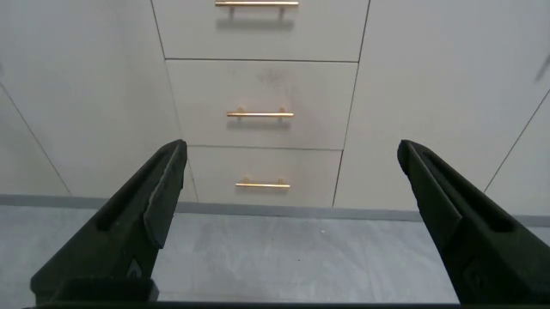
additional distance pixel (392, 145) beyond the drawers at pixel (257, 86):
0.095 meters
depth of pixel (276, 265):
0.782 meters
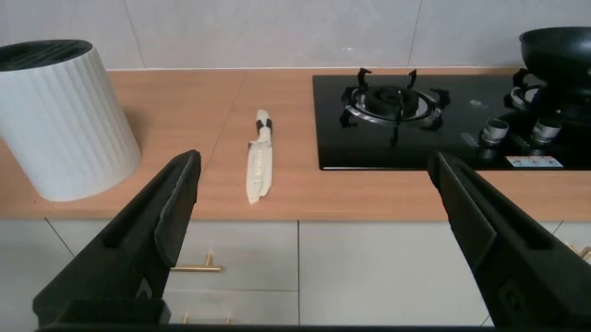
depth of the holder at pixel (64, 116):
0.415 meters
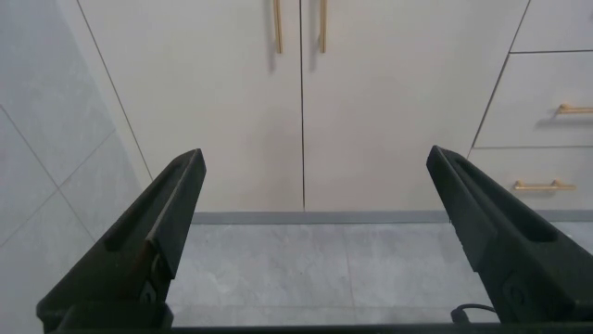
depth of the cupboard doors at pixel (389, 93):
0.607 meters
